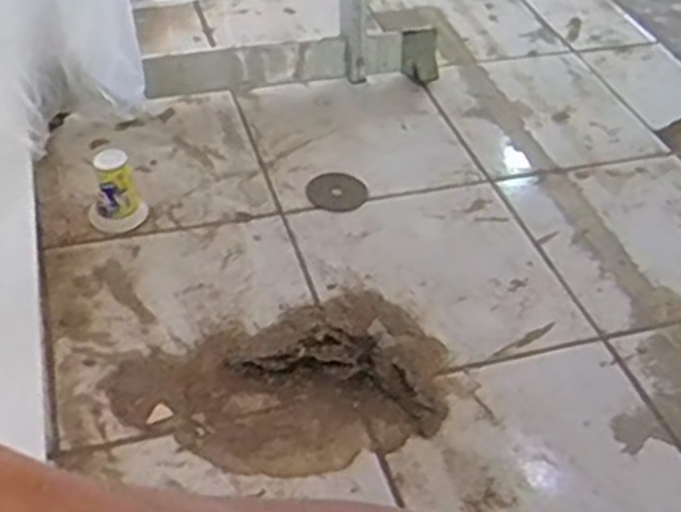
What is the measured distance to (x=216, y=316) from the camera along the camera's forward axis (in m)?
0.998

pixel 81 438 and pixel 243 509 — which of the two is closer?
pixel 243 509

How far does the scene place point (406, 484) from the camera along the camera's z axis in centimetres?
86.6

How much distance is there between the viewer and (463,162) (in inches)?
48.27

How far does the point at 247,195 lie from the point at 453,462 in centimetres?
44.4

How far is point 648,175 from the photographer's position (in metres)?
1.223

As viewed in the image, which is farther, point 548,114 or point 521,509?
point 548,114

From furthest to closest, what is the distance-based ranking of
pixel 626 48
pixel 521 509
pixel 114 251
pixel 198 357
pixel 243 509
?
pixel 626 48
pixel 114 251
pixel 198 357
pixel 521 509
pixel 243 509

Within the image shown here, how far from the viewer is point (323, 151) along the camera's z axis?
1203 millimetres

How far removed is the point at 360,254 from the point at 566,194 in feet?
1.017

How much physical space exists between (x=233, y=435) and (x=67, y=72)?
20.67 inches

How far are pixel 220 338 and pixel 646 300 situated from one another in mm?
500

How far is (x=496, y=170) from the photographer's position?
121.2 cm

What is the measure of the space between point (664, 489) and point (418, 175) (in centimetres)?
50.9

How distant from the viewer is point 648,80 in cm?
138.6

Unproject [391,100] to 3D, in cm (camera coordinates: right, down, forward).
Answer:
(7.6, -22.9, 131.4)

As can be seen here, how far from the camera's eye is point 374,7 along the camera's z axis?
1.568 meters

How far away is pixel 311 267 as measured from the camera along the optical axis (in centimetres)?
106.6

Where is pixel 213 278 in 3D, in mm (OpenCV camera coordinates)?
(-147, 25, 1043)

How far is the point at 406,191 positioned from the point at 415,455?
41.1cm

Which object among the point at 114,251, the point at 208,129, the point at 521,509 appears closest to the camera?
the point at 521,509

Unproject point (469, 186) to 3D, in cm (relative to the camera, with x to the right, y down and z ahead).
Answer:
(17.2, -9.3, 119.1)
